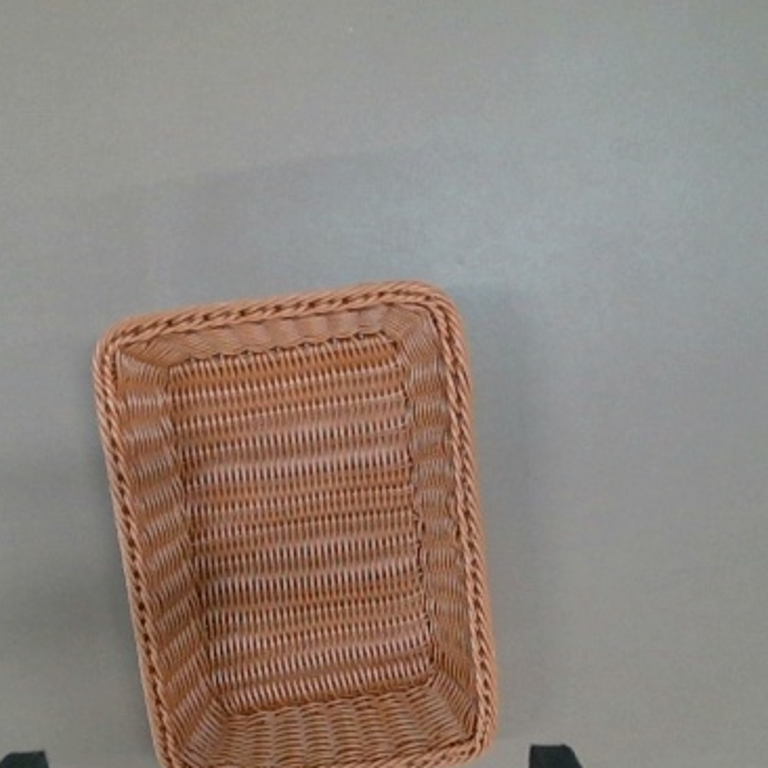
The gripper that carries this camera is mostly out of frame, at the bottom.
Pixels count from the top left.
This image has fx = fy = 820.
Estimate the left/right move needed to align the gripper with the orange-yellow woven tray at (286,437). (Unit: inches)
Approximately 1.1 in left.
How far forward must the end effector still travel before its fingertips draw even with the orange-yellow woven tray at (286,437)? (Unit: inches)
Estimated 17.1 in.
